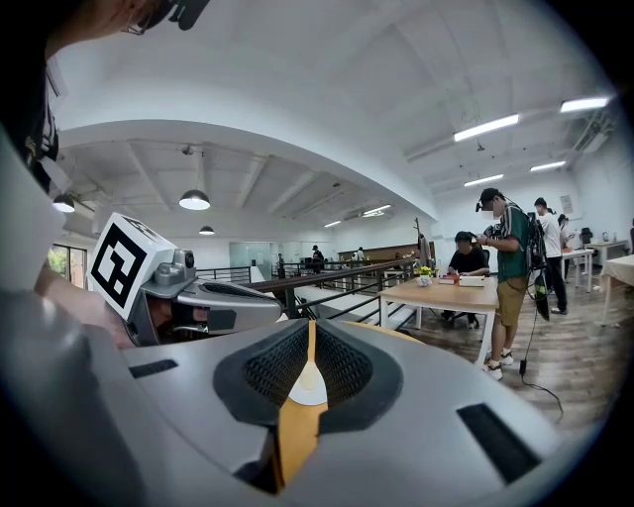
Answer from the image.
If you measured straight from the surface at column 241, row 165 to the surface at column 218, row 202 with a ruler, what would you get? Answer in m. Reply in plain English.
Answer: I'd say 2.59 m.
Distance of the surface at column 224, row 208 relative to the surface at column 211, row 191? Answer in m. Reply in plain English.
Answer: The distance is about 1.29 m.
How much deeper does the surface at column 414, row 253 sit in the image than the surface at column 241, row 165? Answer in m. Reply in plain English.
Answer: 2.12 m, approximately.
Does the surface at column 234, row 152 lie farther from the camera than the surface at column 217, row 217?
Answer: no
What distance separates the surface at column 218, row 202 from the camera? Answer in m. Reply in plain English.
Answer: The surface at column 218, row 202 sits about 5.24 m away.
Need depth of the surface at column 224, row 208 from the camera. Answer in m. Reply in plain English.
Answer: The depth is 5.64 m.
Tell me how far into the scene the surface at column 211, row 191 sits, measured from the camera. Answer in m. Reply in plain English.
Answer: It's about 4.40 m away.
